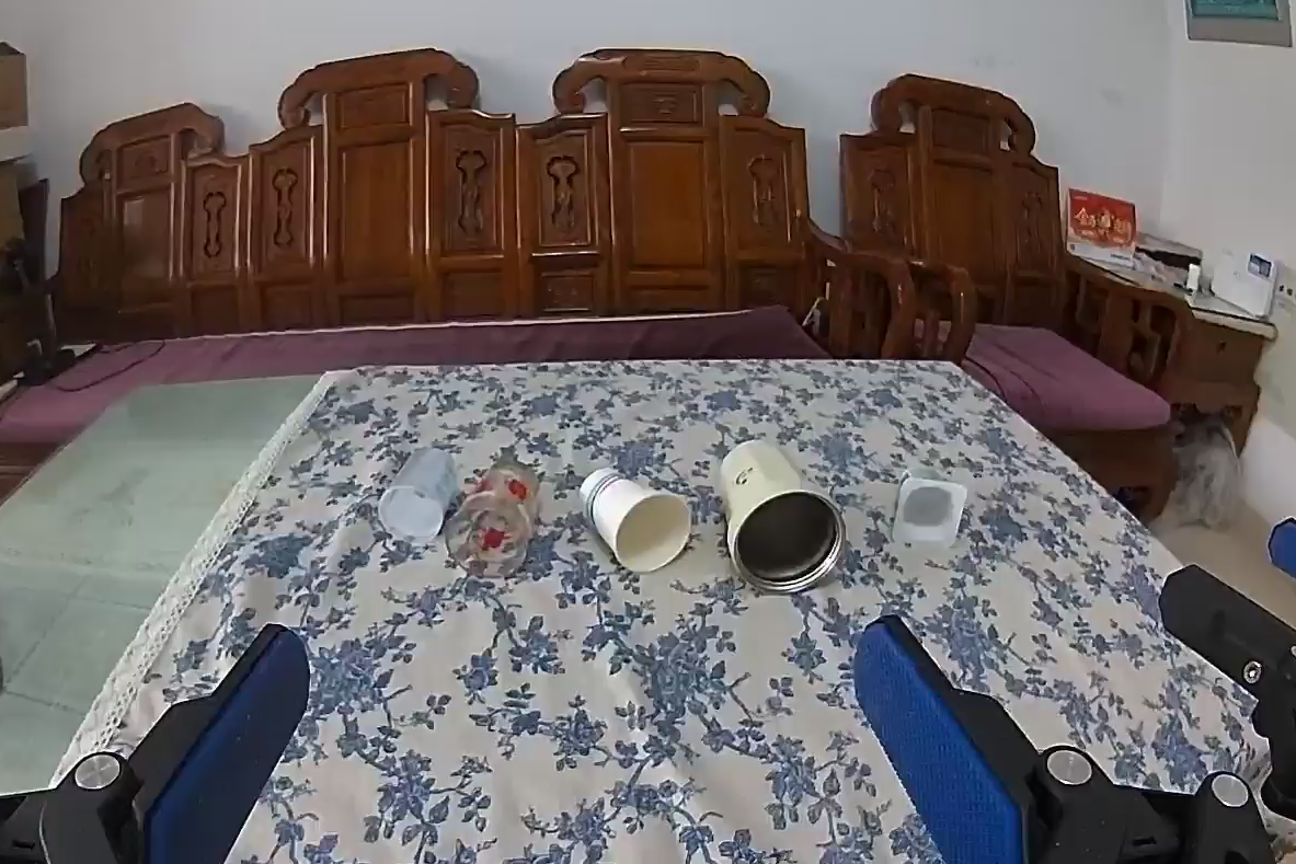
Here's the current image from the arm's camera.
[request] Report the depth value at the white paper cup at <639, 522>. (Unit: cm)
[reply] 52.8
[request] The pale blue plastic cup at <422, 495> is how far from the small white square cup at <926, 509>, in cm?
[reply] 45.3
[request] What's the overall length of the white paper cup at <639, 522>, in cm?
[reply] 9.0
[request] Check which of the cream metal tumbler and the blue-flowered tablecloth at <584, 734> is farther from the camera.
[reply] cream metal tumbler
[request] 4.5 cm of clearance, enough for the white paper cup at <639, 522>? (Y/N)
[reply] N
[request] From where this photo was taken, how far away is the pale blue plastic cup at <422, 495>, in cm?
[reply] 58.0
